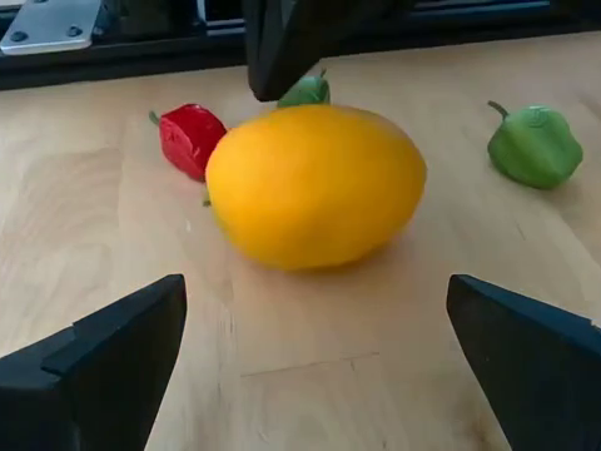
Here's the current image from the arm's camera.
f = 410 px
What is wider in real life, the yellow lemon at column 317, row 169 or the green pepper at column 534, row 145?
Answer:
yellow lemon
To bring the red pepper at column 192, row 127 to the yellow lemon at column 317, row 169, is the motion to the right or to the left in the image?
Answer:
right
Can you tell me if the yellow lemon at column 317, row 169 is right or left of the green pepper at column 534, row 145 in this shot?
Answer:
left
